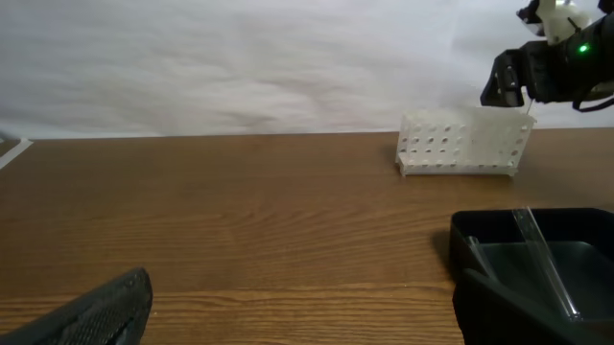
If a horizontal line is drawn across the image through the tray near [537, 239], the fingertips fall below it.
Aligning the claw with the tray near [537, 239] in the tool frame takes 25.6 centimetres right and 14.2 centimetres down.
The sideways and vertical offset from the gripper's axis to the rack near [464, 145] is 23.4 centimetres right and 9.2 centimetres down.
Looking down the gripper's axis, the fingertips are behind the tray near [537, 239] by 20.9 centimetres.
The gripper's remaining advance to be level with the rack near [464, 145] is 36.8 centimetres.
